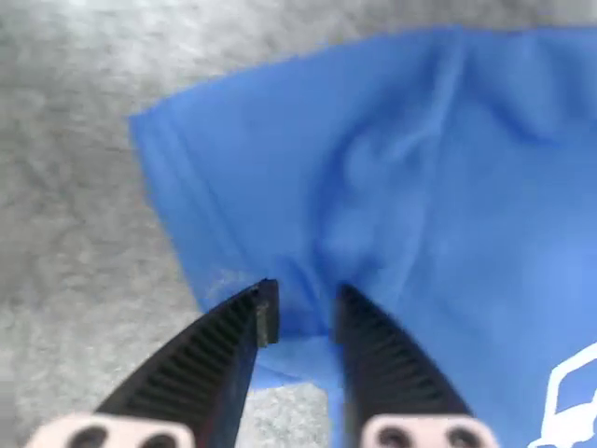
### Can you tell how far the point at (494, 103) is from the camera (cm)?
13.3 cm.

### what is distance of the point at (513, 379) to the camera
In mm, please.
162 mm.

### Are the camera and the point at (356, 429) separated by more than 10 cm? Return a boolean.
False

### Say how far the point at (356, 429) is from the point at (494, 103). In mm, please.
106 mm.

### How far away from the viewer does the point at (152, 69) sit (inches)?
5.5 in.

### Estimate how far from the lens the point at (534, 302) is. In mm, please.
151 mm.

